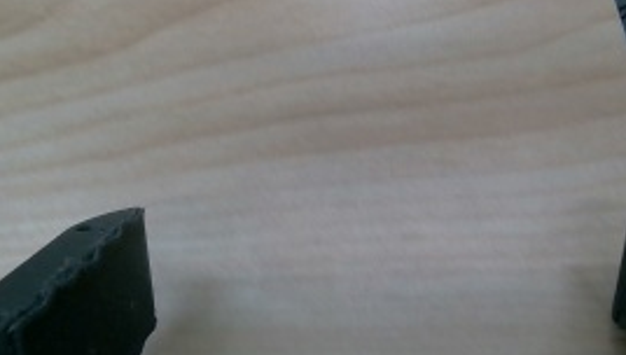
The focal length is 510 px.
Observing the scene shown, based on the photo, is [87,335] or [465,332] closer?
[87,335]

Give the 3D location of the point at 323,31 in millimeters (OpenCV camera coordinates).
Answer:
(3, -38, 134)

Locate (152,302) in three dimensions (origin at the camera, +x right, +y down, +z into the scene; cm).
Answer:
(-3.2, 2.5, 10.2)

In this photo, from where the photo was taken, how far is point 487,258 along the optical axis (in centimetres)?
10.4

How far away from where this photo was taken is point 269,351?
10.0 centimetres

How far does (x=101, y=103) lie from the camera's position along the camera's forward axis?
13.0 cm

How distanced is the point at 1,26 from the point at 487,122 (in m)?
0.13

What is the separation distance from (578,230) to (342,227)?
5.0cm

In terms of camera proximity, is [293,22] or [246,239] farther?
[293,22]

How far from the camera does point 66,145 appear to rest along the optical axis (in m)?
0.12

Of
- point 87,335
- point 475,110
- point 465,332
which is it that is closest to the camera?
point 87,335

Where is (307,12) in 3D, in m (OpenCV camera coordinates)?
(-0.001, -0.044, 0.137)

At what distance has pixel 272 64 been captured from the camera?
13.1cm

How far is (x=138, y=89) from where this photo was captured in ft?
0.43

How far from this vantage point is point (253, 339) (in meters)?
0.10

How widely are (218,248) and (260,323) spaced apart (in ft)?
0.06

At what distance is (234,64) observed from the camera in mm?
132

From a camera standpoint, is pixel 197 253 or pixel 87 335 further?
pixel 197 253

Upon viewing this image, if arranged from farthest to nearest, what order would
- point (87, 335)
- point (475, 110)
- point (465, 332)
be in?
1. point (475, 110)
2. point (465, 332)
3. point (87, 335)

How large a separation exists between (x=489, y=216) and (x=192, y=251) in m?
0.07

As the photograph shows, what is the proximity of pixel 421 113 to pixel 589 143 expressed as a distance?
0.128 feet

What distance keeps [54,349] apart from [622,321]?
96mm

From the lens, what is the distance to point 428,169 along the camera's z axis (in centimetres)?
11.4
